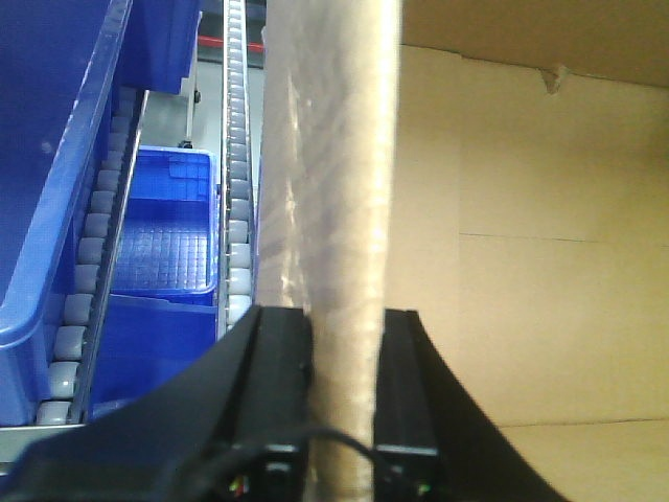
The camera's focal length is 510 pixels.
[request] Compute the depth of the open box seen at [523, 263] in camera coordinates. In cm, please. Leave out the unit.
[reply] 36.2
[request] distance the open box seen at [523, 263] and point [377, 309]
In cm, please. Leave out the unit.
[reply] 30.4
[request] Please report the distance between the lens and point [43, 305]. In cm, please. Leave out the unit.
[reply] 32.6
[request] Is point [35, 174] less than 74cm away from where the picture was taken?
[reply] Yes
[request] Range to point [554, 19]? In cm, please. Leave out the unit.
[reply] 31.4
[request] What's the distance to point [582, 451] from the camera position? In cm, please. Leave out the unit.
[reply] 32.4
